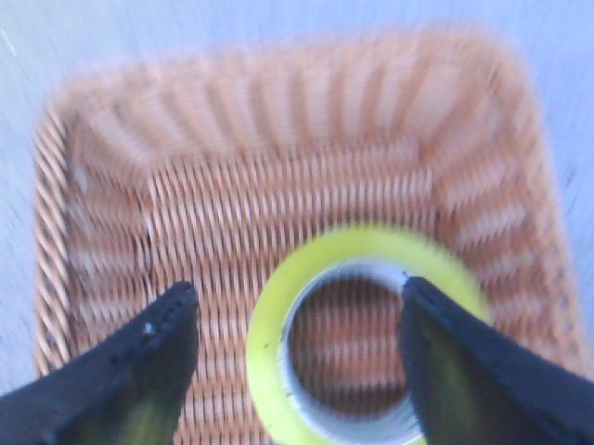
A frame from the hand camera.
1. If this image were rotated 180 degrees, which side of the gripper would the yellow tape at (403,247) be on, left or right?
A: left
B: right
A
2. Compared with panning right, does panning the camera left carry more or less chance of the brown wicker basket at (190,169) blocking the middle of the view?
A: less
B: more
B
